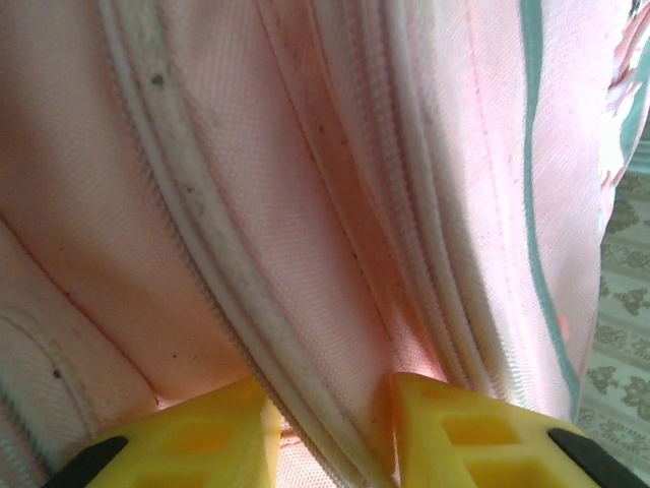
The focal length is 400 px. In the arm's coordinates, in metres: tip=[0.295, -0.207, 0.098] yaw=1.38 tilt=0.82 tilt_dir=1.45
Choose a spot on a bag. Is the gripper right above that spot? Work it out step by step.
Bag: at (319, 198)
Going straight down, the gripper lands at: (336, 389)
Gap right in the picture ~ -0.002 m
Gap up in the picture ~ 0.047 m
Picture right, in the arm's axes = (cos(yaw), sin(yaw)) = (cos(1.38), sin(1.38)) = (0.190, 0.982)
Picture up, in the arm's axes = (-sin(yaw), cos(yaw)) = (-0.982, 0.190)
Move = gap right * picture right + gap up * picture up = -0.002 * (0.190, 0.982) + 0.047 * (-0.982, 0.190) = (-0.047, 0.007) m
Target = tip + move = (0.295, -0.207) + (-0.047, 0.007) = (0.248, -0.200) m
Distance to move = sqrt((-0.047)**2 + 0.007**2) = 0.048 m
Lined up (within 0.02 m)? 0.048 >= 0.02, so no
